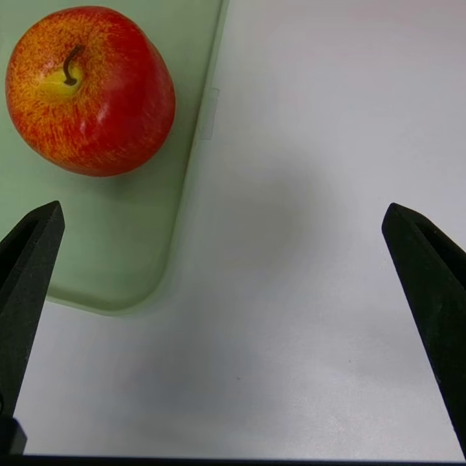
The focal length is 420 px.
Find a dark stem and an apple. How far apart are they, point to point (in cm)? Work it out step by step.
Dark stem: at (70, 79), depth ≈ 19.2 cm
Apple: at (91, 96), depth ≈ 18.1 cm
Difference in the image plane ≈ 1.7 cm
Depth difference = 19.2 - 18.1 = 1.1 cm
Total distance = √(difference in the image plane² + depth difference²) = √(1.7² + 1.1²) = 2.0 cm
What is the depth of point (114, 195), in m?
0.250
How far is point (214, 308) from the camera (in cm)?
23.6
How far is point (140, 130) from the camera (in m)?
0.196
